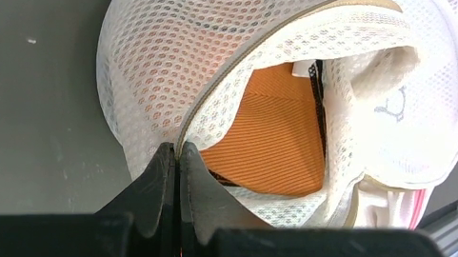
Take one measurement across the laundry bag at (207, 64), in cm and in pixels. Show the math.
Actual span ~ 16.3 cm
Edge pixels: (104, 21), (366, 132)
Span in the image = sqrt((366 - 104)**2 + (132 - 21)**2) = 285 px
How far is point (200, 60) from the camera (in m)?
0.154
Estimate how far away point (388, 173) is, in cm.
24.7
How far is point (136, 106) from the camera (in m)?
0.159
